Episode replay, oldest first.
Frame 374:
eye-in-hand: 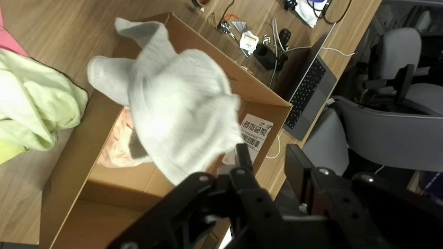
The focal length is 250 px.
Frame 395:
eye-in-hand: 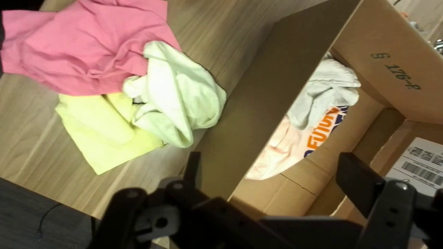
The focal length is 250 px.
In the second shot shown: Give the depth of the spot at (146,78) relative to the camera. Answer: The camera sees the spot at (146,78) at a depth of 18.7 in.
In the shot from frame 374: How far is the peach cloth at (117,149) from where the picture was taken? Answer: Seen from the camera, the peach cloth at (117,149) lies at a depth of 25.2 in.
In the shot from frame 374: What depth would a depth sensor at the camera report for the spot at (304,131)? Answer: The camera is separated from the spot at (304,131) by 42.2 in.
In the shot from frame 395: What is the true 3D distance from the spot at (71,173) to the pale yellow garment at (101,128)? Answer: Measured point to point, the spot at (71,173) and the pale yellow garment at (101,128) are 5.6 in apart.
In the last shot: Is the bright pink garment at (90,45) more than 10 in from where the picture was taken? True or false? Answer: true
